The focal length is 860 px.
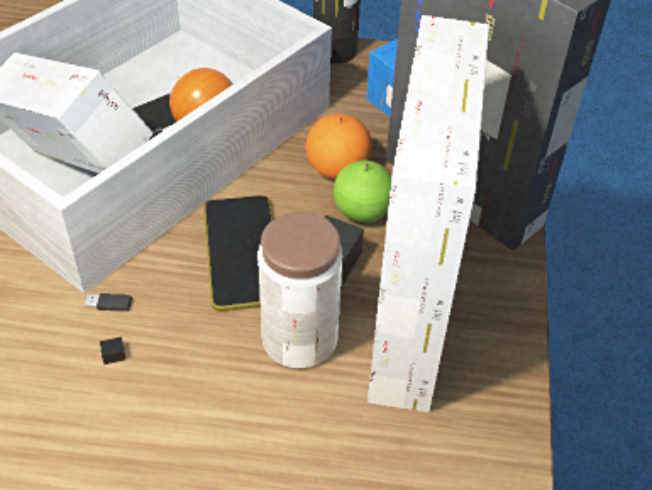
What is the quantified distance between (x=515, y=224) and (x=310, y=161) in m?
0.24

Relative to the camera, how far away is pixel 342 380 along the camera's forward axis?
2.671 ft

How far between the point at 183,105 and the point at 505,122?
34.9 cm

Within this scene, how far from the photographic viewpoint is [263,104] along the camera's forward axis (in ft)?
3.12

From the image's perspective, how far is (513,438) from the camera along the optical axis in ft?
2.55

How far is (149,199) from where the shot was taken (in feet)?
2.88

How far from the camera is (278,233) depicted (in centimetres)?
73.7

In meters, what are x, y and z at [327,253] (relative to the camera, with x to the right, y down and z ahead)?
(0.002, 0.007, 0.723)

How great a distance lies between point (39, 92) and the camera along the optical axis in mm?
876

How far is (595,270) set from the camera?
1851 mm

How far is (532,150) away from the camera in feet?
2.68

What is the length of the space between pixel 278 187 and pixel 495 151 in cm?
25.5

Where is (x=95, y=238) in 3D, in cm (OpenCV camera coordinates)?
(-21.9, -0.7, 84.4)

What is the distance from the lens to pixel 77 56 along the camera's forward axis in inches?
41.18

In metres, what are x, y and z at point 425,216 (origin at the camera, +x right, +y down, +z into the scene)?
(0.070, -0.020, 0.604)

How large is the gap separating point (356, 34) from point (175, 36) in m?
0.24
